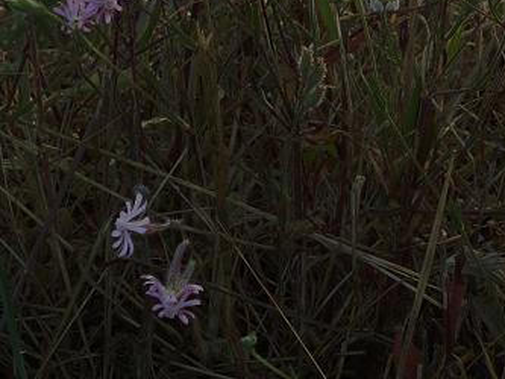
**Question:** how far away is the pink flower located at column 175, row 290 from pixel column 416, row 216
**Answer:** 4 inches.

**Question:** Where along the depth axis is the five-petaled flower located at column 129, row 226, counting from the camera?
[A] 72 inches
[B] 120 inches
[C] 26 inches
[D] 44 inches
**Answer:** C

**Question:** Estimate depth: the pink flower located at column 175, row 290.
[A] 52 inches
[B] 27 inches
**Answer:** B

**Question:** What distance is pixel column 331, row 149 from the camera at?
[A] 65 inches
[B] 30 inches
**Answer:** B

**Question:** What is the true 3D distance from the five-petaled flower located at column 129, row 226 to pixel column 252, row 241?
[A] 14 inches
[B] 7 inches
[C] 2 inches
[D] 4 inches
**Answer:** D

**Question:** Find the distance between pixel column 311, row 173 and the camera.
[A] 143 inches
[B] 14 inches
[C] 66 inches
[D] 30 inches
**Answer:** D

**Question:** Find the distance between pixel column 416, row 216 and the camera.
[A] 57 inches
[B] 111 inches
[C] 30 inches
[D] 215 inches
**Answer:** C

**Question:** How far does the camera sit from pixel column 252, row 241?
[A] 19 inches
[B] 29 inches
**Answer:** B

